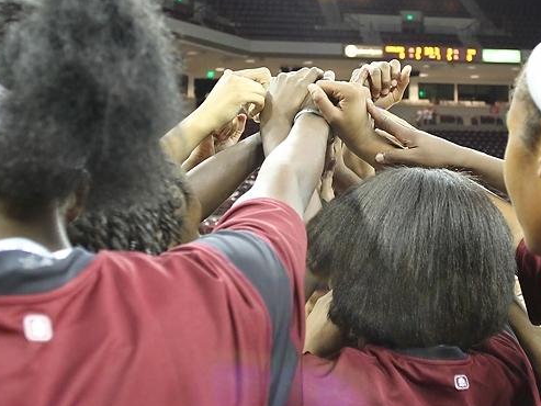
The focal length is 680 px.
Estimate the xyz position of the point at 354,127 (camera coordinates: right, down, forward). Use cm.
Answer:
(19, -17, 153)

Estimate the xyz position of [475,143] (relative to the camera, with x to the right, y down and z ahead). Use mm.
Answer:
(6238, -1816, 20379)

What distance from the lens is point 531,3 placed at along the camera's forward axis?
2154 centimetres

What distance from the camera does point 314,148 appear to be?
1330 mm

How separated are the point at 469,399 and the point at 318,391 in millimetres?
263

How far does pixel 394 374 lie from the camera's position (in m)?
1.10

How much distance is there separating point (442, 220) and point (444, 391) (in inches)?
11.4

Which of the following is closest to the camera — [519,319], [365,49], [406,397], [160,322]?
[160,322]

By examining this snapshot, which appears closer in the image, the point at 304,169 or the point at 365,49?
the point at 304,169

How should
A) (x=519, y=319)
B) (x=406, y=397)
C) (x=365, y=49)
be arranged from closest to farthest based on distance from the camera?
(x=406, y=397) < (x=519, y=319) < (x=365, y=49)

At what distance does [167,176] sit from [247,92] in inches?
18.0

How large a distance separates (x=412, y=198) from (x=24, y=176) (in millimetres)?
654

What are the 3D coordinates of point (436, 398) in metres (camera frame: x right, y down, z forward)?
(0.28, 0.33, 1.11)

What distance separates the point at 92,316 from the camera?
0.81m

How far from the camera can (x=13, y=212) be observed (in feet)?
2.94

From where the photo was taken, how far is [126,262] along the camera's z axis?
88cm

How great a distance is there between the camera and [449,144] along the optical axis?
158cm

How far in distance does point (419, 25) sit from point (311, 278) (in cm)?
2039

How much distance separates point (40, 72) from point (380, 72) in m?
1.06

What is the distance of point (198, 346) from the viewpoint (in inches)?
33.2

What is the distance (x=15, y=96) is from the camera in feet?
2.80

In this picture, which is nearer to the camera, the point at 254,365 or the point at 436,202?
the point at 254,365

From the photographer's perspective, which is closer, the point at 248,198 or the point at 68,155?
the point at 68,155
